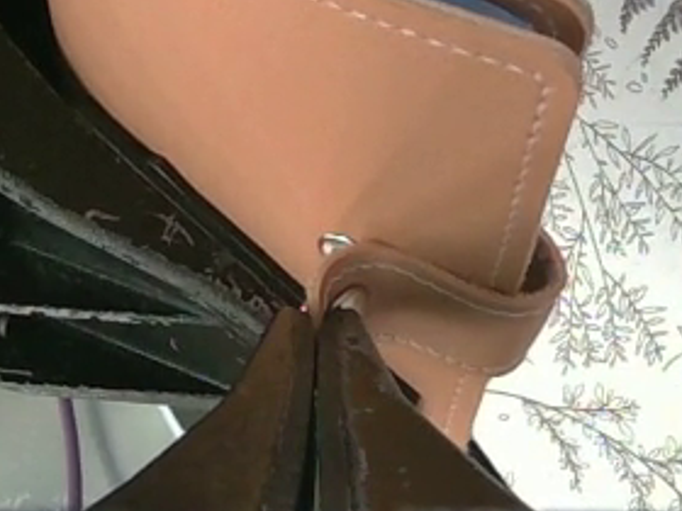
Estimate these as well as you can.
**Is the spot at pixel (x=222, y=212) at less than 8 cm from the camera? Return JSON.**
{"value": false}

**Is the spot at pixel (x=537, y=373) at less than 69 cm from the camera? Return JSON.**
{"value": true}

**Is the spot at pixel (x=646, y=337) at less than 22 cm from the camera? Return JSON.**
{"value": false}

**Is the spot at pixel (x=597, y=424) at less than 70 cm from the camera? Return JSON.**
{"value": true}

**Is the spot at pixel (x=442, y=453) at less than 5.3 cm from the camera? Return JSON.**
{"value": false}

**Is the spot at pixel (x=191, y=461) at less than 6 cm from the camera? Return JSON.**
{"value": false}

